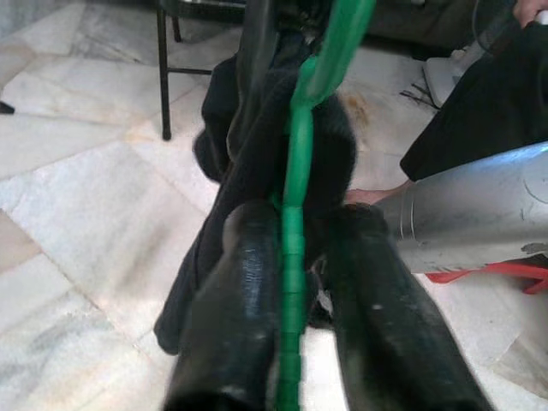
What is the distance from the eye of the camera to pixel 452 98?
0.618m

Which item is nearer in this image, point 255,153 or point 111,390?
point 255,153

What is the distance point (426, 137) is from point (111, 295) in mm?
734

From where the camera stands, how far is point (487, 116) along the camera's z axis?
549mm

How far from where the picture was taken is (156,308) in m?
0.726

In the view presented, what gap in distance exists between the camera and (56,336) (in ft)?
2.182

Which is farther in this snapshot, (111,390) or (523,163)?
(111,390)

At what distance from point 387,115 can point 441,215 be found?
2.979ft

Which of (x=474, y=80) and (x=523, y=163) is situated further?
(x=474, y=80)

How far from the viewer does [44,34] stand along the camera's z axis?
3.321 feet

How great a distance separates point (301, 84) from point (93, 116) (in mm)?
992

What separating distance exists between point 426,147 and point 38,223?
0.858 meters

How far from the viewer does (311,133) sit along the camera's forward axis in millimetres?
88

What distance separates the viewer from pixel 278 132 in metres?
0.099

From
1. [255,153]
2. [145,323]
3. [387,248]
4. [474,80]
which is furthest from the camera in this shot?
[145,323]

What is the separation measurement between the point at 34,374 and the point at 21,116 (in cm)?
63.5

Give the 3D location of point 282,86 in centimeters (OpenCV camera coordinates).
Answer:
(0.2, -3.5, 9.8)

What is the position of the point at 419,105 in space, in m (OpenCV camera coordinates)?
(0.502, -0.350, 1.170)

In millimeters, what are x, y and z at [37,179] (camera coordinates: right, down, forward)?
(-563, -67, 808)

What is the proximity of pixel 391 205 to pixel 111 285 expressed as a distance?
62.2cm

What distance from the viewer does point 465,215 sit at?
0.280m

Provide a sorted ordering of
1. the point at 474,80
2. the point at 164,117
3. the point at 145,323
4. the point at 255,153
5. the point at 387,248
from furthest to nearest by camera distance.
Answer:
the point at 164,117, the point at 145,323, the point at 474,80, the point at 255,153, the point at 387,248

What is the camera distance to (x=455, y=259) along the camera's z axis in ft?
1.010
